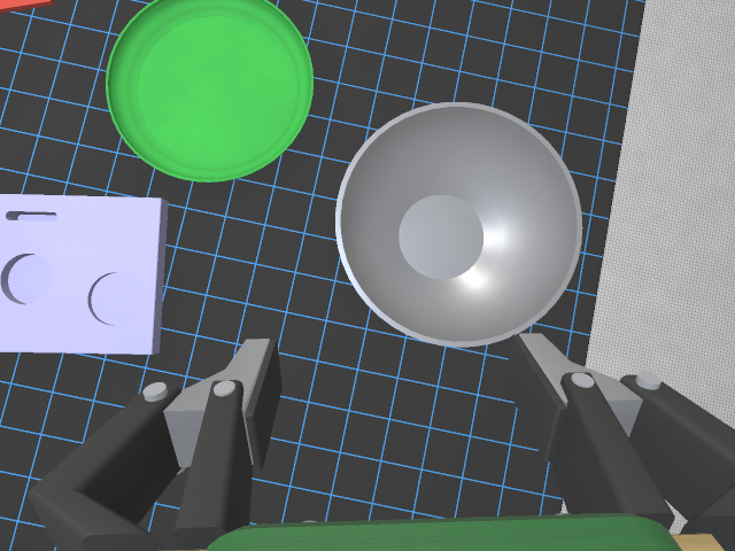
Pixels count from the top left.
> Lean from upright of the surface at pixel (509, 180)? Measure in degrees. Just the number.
44
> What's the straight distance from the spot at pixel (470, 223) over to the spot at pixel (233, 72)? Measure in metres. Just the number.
0.242
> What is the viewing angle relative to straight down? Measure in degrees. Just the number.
5
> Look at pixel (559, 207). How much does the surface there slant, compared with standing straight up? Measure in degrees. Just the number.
18
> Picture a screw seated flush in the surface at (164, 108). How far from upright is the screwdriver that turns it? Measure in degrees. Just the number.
0
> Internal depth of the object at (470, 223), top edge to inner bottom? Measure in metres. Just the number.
0.062
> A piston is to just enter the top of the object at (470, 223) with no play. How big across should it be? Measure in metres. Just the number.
0.166
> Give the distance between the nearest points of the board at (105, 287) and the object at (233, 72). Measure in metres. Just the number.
0.020
